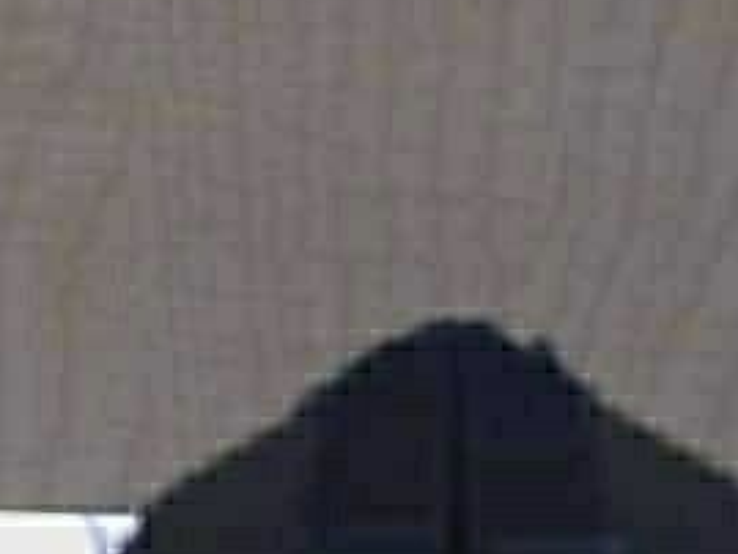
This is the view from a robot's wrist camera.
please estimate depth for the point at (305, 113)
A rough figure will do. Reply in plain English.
Somewhere near 32 cm.
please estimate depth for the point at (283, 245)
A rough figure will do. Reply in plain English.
Somewhere near 34 cm.
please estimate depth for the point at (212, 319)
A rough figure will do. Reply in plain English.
Somewhere near 35 cm.
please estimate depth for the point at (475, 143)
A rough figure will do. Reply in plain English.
Somewhere near 33 cm.
